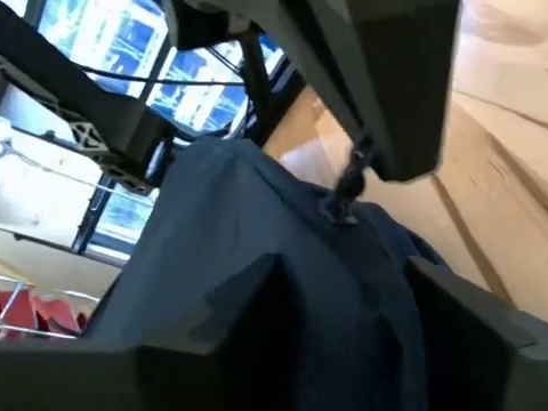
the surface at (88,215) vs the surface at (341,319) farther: the surface at (88,215)
